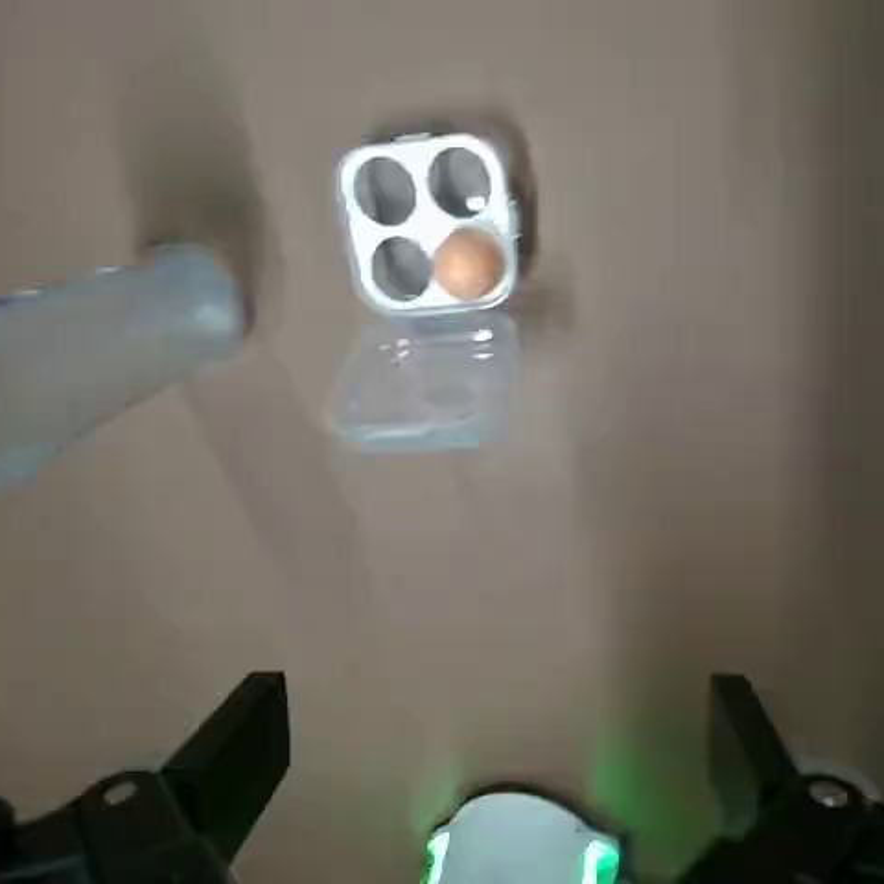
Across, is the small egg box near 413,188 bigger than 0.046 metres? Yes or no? yes
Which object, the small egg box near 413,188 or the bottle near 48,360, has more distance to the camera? I'd go with the small egg box.
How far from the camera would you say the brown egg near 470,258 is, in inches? 16.3 inches.
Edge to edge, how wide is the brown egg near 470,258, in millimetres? Somewhere near 42 millimetres.
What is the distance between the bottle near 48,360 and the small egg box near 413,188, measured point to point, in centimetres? That's roughly 21.8 centimetres.
